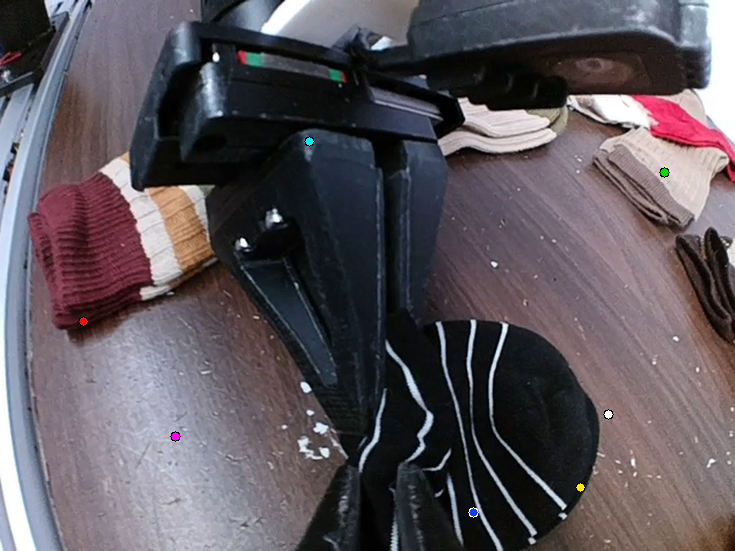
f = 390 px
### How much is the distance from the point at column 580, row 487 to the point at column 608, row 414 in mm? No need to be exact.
40 millimeters

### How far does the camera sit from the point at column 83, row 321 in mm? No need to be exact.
119 millimeters

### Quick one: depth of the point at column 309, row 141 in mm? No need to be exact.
78 millimeters

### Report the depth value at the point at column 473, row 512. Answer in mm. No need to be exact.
102 millimeters

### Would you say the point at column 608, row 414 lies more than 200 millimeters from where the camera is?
No

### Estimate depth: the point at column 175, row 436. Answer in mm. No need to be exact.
109 millimeters

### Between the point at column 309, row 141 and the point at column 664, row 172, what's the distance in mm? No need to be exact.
272 millimeters

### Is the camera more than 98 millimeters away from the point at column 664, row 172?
Yes

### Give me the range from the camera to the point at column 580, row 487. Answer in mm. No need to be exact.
105 millimeters

